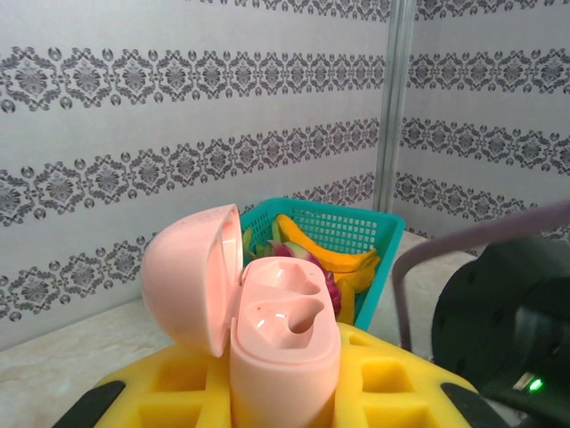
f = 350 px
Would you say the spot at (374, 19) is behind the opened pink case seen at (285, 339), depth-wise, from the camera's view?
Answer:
Yes.
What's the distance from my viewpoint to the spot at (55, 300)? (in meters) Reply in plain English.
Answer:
From the look of it, the spot at (55, 300) is 0.496 m from the camera.
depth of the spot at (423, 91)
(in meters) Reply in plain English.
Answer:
The depth of the spot at (423, 91) is 0.770 m.
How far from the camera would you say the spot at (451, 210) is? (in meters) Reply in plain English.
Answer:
The camera sees the spot at (451, 210) at a depth of 0.789 m.
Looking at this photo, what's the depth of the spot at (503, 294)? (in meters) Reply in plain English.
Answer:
In camera coordinates, the spot at (503, 294) has a depth of 0.131 m.
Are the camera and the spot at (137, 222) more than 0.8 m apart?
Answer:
No.
